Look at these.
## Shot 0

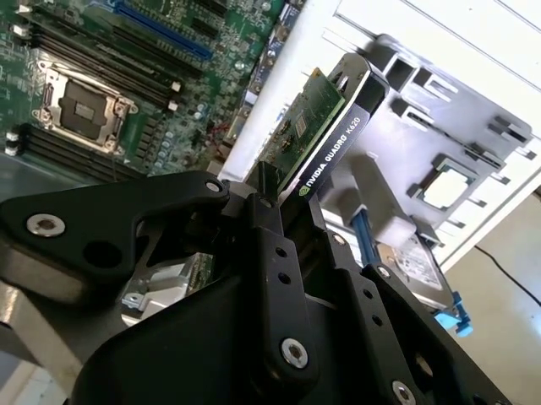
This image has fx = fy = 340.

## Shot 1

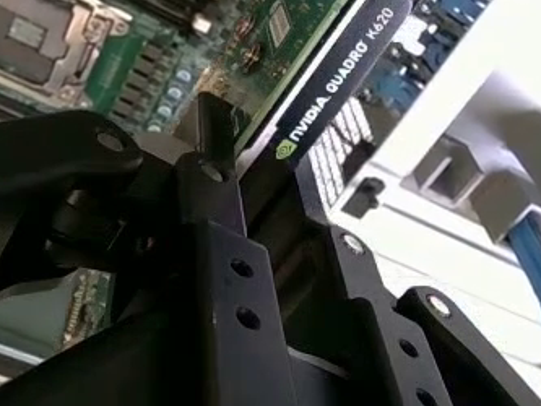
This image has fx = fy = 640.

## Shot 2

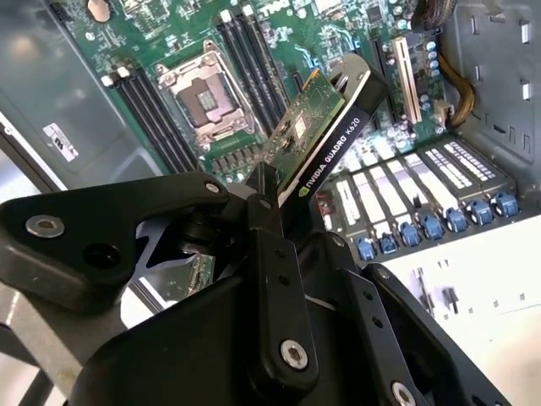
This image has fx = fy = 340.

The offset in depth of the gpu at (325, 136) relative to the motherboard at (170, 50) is -7.5 inches.
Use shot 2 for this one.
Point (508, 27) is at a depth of 8.8 inches.
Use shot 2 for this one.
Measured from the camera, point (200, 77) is 13.3 inches away.
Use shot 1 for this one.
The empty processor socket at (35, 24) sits 13.8 inches from the camera.
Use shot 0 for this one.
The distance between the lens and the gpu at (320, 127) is 4.9 inches.
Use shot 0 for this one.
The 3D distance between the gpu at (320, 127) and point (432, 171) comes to 13.4 inches.
